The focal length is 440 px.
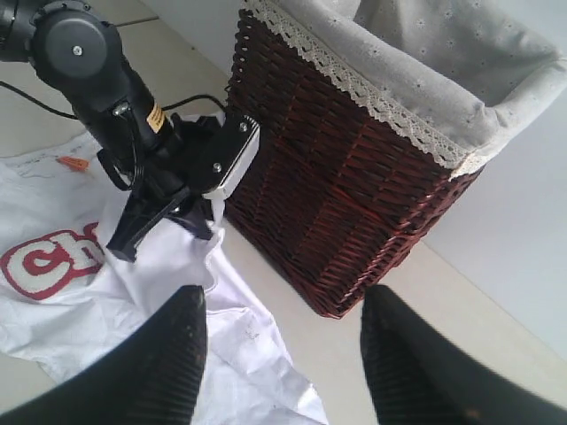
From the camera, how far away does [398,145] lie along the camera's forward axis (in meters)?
0.389

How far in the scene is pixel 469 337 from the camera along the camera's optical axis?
632mm

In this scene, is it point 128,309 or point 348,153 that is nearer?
point 348,153

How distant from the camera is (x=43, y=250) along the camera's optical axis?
539 millimetres

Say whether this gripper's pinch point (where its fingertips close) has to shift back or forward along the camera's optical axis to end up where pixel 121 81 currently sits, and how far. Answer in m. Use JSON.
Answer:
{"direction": "forward", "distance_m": 0.211}

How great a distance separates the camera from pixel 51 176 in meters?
0.617

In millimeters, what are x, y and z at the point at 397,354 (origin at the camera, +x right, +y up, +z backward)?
(24, -33, -90)

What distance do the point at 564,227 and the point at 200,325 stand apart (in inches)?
23.62

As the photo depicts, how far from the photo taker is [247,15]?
18.00 inches

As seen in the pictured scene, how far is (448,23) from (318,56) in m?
0.214

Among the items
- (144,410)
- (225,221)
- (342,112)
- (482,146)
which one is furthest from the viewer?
(225,221)

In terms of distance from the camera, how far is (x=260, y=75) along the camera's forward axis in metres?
0.480

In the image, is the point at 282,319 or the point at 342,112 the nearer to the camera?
the point at 342,112

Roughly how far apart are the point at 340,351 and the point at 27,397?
355 millimetres

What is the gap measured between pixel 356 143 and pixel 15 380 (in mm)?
424

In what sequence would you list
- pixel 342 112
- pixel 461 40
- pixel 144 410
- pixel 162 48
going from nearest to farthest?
pixel 144 410
pixel 342 112
pixel 461 40
pixel 162 48

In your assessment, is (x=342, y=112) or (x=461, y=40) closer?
(x=342, y=112)

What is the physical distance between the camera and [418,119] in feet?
1.186

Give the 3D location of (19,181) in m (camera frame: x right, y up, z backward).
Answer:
(-0.356, 0.020, -0.600)

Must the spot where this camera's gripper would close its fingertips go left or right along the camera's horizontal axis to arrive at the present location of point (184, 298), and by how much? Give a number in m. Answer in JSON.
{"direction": "left", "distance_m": 0.025}

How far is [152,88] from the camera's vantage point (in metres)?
0.803

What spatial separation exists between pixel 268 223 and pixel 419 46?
298 mm

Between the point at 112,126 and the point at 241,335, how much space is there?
0.283 meters

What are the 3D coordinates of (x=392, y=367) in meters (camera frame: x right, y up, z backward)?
(0.024, -0.037, -0.094)

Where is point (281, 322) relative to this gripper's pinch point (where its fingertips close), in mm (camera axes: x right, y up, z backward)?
(-1, -132, -449)

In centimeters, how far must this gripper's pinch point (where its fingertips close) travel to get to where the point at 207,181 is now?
25.8

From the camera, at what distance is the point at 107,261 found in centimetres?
53.1
